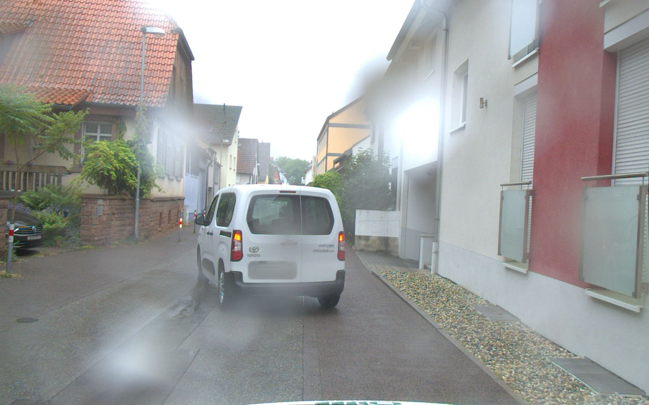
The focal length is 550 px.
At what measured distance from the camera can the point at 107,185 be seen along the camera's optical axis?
15998 mm

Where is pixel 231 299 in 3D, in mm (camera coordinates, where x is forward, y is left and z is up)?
(7255, 1308, -1278)

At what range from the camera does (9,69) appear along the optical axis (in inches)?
720

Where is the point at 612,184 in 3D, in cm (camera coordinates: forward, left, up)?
(564, -292, 14)

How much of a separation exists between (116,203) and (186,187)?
1116cm

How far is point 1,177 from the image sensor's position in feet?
57.4

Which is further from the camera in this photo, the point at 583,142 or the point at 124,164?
the point at 124,164

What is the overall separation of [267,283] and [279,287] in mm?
173

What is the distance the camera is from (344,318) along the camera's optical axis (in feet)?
24.8

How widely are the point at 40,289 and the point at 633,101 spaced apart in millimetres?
8534

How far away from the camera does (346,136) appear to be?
53315 mm

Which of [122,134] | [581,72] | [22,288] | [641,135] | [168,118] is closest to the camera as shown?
[641,135]

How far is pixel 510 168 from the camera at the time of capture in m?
8.38

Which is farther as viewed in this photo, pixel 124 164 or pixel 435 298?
pixel 124 164

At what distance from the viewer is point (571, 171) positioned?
20.9ft

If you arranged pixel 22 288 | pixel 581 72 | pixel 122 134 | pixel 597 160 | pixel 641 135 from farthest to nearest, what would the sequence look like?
pixel 122 134 > pixel 22 288 > pixel 581 72 > pixel 597 160 > pixel 641 135

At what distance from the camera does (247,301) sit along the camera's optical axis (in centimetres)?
728

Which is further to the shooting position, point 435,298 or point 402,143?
point 402,143

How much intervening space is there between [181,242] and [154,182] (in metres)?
2.40

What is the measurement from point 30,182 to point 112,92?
383 centimetres

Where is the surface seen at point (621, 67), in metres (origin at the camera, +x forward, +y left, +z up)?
(5.65, -3.02, 1.30)

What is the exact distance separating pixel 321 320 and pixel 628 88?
4.53 metres

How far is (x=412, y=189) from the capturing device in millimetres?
18397
